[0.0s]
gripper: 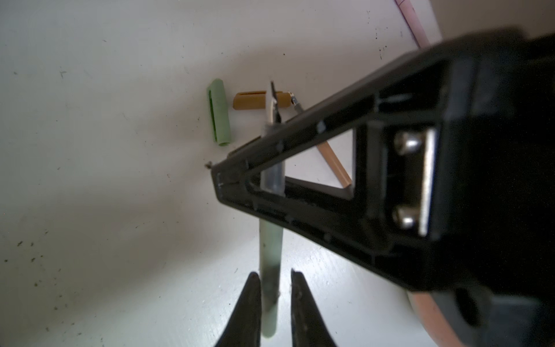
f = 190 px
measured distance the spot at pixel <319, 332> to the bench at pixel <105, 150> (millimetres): 193
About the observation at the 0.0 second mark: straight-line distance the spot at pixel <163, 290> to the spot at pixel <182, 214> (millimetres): 56
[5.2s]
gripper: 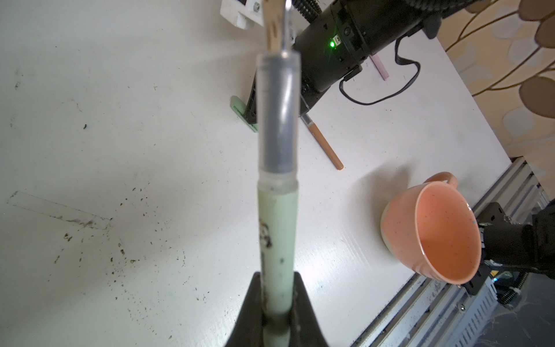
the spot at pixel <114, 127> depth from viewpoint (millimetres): 224
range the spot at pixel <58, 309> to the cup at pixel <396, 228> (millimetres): 367
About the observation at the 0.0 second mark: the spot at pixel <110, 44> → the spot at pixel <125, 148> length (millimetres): 89
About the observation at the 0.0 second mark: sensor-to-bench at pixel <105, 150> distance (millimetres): 158
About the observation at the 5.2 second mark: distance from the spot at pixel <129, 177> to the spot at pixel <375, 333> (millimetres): 362
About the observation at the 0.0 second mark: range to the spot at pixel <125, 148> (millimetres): 161
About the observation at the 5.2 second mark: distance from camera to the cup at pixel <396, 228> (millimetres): 253
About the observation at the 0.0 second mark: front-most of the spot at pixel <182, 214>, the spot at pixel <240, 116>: spot at pixel <182, 214>
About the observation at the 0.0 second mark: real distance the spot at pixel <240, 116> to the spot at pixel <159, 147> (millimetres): 77
